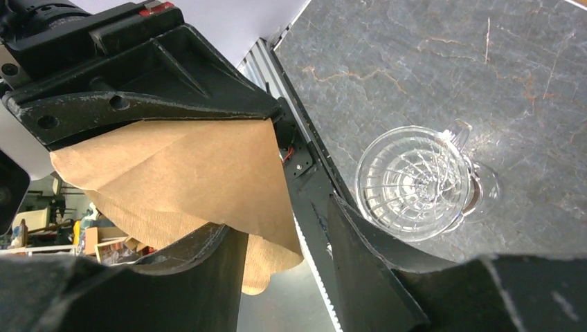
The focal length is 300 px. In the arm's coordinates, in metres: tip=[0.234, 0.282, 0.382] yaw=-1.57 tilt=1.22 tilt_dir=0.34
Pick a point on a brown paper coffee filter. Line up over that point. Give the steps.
Brown paper coffee filter: at (172, 176)
Spot straight below the gripper: (288, 201)
Offset right in the picture ≈ -0.024 m
Offset up in the picture ≈ 0.011 m
Picture right, in the arm's axes = (cos(yaw), sin(yaw)) = (cos(-1.57), sin(-1.57)) = (0.001, -1.000)
Picture up, in the arm's axes = (-sin(yaw), cos(yaw)) = (1.000, 0.001)
Move = offset right × picture right + offset up × picture up = -0.024 × (0.001, -1.000) + 0.011 × (1.000, 0.001) = (0.011, 0.024) m
New position = tip + move = (0.234, 0.282) + (0.011, 0.024) = (0.245, 0.306) m
Length of the move = √(0.011² + 0.024²) = 0.026 m
Lined up already (within 0.02 m)? 0.026 ≥ 0.02, so no
